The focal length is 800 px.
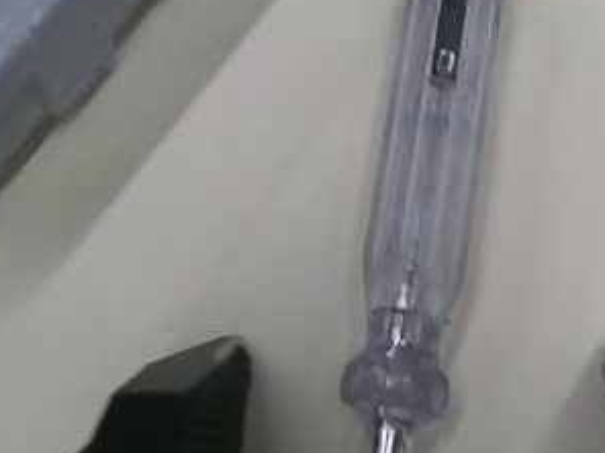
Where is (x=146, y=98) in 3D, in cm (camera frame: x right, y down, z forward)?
(-2.1, -1.7, 11.1)

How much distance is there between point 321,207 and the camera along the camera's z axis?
0.105 meters

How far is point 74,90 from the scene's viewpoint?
0.108 metres

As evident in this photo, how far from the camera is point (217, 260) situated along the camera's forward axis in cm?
10.3

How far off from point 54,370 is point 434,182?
0.052m

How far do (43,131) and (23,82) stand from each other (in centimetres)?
1.4

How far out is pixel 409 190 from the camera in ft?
0.328

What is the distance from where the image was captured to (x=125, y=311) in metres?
0.101

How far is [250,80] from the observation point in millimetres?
111

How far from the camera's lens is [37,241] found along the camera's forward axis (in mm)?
104

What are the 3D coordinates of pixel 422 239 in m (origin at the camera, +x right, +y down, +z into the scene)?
(0.015, 0.002, 0.098)

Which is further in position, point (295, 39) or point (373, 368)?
point (295, 39)

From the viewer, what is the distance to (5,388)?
0.098 meters

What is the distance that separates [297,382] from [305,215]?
2.2 cm

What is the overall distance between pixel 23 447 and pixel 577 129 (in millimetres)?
81

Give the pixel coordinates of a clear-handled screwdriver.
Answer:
(422, 178)
